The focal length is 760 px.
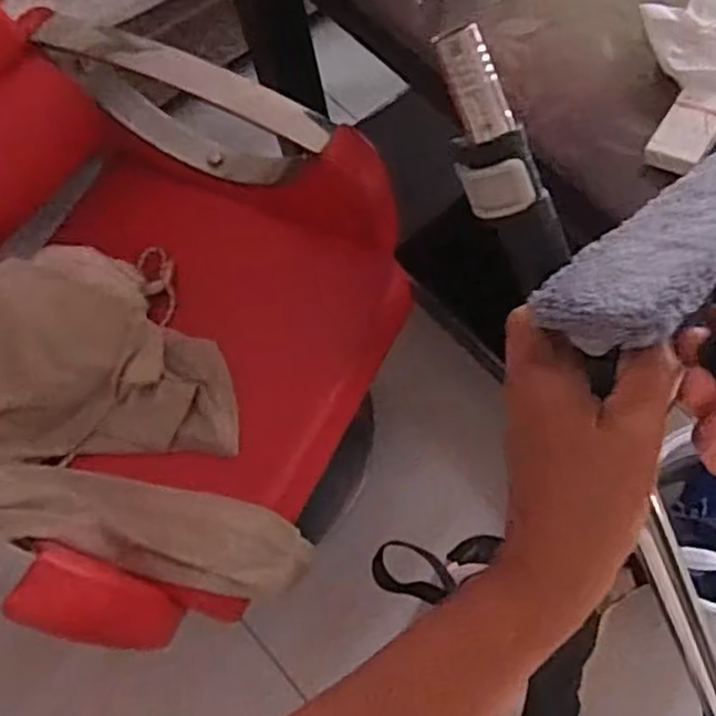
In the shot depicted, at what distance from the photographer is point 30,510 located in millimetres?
945

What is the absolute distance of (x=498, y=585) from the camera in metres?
0.266

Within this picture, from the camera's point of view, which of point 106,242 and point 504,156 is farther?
point 106,242

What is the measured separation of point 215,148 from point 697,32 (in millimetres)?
669

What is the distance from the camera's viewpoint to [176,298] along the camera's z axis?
1073mm

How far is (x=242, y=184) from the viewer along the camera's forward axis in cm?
102.2

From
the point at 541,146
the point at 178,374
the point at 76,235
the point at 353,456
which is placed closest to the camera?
the point at 541,146

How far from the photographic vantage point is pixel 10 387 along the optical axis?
0.958m

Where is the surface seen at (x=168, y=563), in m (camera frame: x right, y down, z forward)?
(-0.200, 0.225, 0.893)

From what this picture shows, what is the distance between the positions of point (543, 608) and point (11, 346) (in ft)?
2.770

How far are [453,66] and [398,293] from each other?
2.506 ft

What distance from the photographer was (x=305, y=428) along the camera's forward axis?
0.994 m

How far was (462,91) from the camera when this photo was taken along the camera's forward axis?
269 millimetres

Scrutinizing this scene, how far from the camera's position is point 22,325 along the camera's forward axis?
3.162 feet

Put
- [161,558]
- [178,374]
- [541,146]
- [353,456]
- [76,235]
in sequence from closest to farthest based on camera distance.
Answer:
[541,146] → [161,558] → [178,374] → [76,235] → [353,456]

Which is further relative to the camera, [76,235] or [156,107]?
[76,235]

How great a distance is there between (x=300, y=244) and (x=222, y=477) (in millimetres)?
301

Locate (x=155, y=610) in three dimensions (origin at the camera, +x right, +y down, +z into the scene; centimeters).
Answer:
(-20.8, 26.8, 87.1)

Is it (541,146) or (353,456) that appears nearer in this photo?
(541,146)

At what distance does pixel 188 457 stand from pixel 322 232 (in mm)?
320

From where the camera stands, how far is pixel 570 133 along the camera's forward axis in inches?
29.27

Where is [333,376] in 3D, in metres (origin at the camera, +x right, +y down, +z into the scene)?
(-0.026, 0.024, 1.006)

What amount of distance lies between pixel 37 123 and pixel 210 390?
0.469 meters
